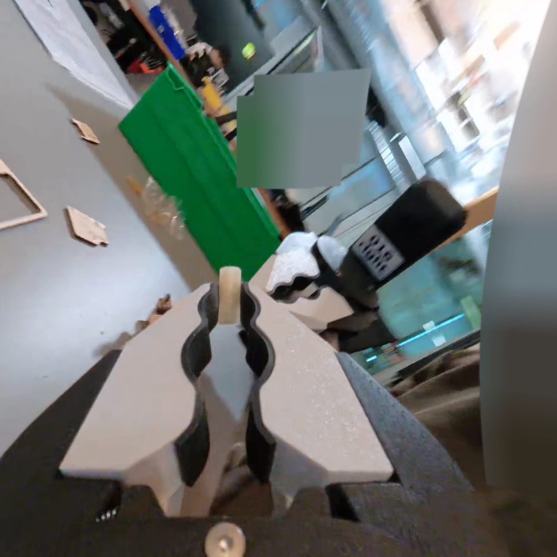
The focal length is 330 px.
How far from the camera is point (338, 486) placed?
0.06 m

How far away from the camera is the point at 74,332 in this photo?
0.17 m

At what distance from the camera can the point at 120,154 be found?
0.40 m

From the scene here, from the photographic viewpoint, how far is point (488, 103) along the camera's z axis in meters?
3.95

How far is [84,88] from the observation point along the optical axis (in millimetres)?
418

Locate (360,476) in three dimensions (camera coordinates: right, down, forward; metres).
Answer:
(0.015, 0.038, 0.062)

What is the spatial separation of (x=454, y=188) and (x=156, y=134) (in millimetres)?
4790

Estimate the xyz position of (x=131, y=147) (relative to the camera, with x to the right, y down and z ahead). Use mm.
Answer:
(-206, -177, 460)

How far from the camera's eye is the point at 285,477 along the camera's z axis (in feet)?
0.22

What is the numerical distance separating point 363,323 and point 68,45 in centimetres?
52.5

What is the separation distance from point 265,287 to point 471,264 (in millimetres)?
5659

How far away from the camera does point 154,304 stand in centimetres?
27.8

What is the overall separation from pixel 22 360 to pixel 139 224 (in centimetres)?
23.0

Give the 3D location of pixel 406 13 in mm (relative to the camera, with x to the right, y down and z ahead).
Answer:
(1333, -2847, 4289)

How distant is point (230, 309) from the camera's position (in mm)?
144

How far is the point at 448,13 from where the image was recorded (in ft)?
13.05
